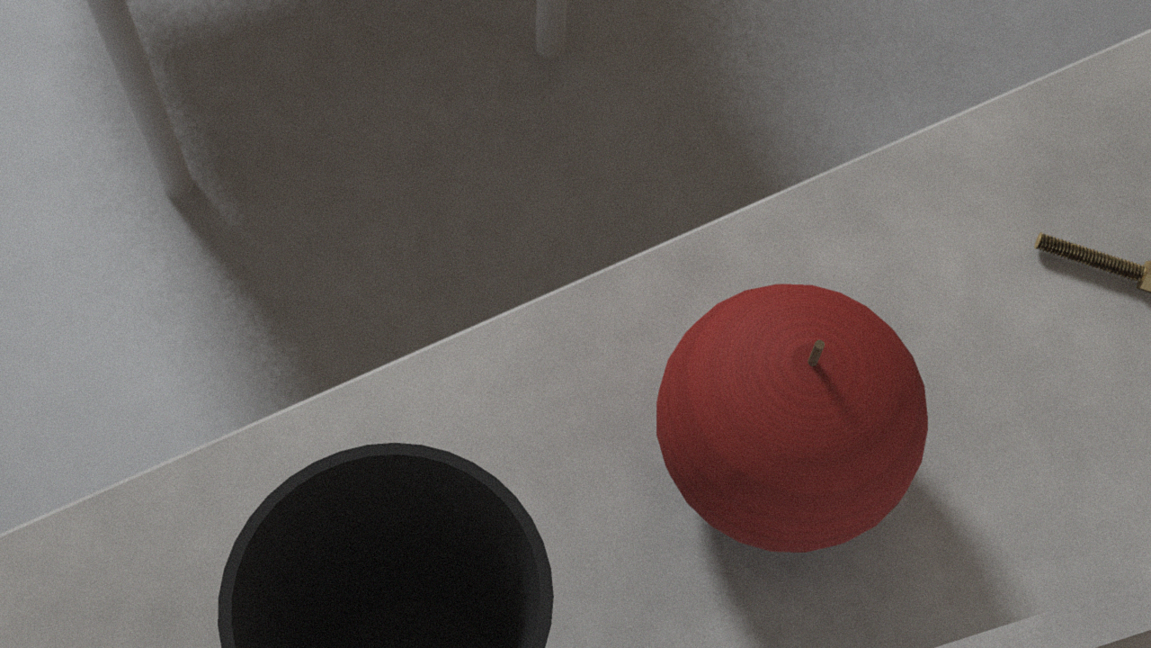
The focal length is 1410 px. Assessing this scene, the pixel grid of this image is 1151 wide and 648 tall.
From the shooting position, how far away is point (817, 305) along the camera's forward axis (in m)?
0.377

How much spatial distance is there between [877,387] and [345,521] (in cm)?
14.0

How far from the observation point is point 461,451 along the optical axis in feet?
1.391

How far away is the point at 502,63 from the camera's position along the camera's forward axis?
137.0 cm

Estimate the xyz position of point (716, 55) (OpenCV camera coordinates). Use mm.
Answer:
(138, -264, 1383)

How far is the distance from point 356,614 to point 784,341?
0.140 meters

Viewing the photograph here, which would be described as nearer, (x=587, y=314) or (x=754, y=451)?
(x=754, y=451)

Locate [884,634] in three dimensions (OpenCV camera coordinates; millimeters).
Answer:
(88, 89, 402)

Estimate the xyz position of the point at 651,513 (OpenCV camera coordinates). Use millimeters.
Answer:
(23, 56, 417)

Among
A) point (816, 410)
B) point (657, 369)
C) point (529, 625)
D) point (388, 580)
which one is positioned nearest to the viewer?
point (529, 625)

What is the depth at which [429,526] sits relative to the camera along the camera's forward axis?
14.20 inches

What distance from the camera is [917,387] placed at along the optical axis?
377mm

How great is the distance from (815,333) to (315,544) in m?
0.139

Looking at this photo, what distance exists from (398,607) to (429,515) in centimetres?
5.3

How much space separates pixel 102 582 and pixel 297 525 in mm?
96

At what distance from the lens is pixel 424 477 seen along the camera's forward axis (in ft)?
1.117

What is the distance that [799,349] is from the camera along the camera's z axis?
36.6cm

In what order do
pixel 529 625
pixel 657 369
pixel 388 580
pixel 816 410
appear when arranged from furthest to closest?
pixel 657 369, pixel 388 580, pixel 816 410, pixel 529 625

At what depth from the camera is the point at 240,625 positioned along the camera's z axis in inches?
12.56

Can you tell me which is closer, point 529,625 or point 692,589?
point 529,625

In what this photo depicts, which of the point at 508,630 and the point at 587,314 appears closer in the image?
the point at 508,630

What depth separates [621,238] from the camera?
1281 millimetres

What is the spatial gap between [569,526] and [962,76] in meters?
1.083
